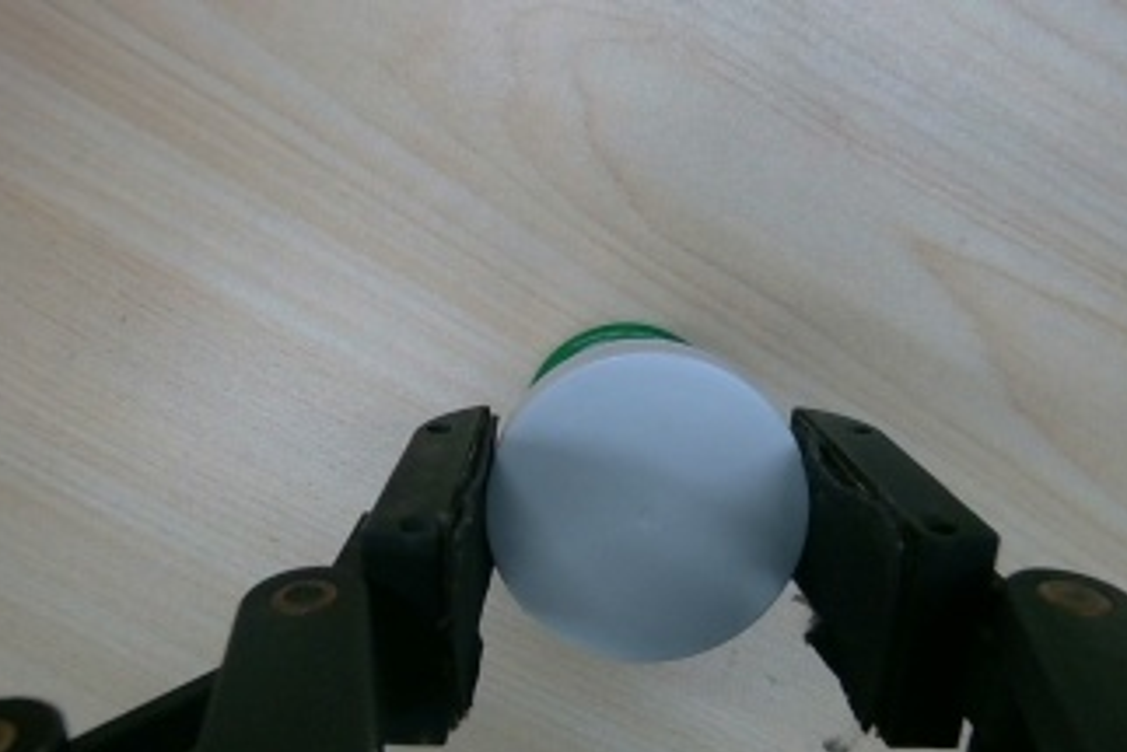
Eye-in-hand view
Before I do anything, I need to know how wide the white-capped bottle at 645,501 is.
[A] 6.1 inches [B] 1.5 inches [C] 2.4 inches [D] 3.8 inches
[B] 1.5 inches
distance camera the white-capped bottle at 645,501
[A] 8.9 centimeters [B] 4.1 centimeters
[A] 8.9 centimeters
